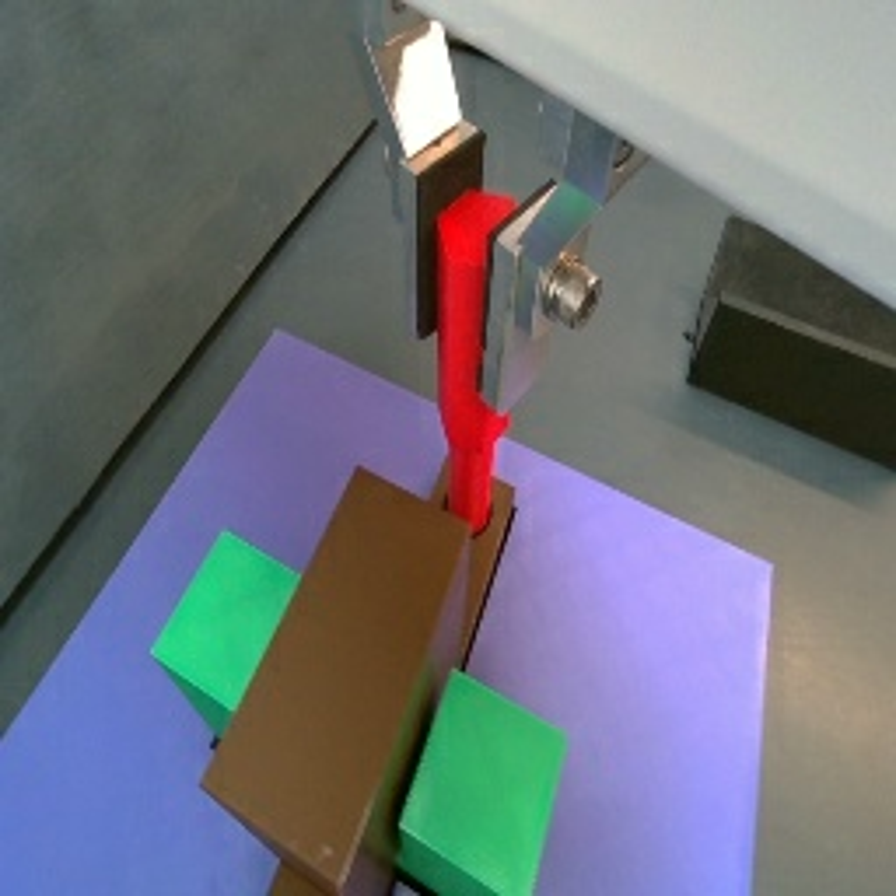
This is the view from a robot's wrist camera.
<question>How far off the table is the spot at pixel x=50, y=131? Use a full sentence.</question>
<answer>Relative to the table, the height of the spot at pixel x=50, y=131 is 8.8 cm.</answer>
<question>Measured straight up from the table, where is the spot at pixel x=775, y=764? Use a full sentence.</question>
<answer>The spot at pixel x=775, y=764 is 0.0 cm above the table.</answer>
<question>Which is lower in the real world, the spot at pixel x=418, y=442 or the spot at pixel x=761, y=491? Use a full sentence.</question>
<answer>Of the spot at pixel x=418, y=442 and the spot at pixel x=761, y=491, the spot at pixel x=761, y=491 is lower.</answer>
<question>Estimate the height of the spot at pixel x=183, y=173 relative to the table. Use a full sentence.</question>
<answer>Measured up from the table, the spot at pixel x=183, y=173 is at 5.2 cm.</answer>
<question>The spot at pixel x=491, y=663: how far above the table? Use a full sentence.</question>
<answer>Relative to the table, the height of the spot at pixel x=491, y=663 is 5.4 cm.</answer>
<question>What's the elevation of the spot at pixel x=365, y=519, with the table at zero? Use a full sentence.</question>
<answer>Measured up from the table, the spot at pixel x=365, y=519 is at 13.5 cm.</answer>
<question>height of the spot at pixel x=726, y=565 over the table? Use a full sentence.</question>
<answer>The spot at pixel x=726, y=565 is 5.4 cm above the table.</answer>
